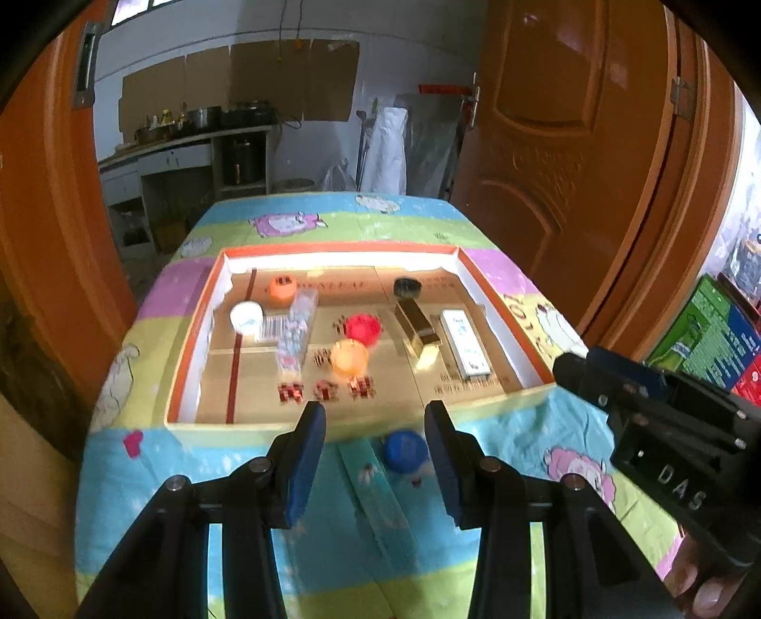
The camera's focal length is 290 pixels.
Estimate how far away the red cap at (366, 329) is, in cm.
25.9
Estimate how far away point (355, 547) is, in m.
0.142
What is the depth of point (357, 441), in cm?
18.7
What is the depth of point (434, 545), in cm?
14.6
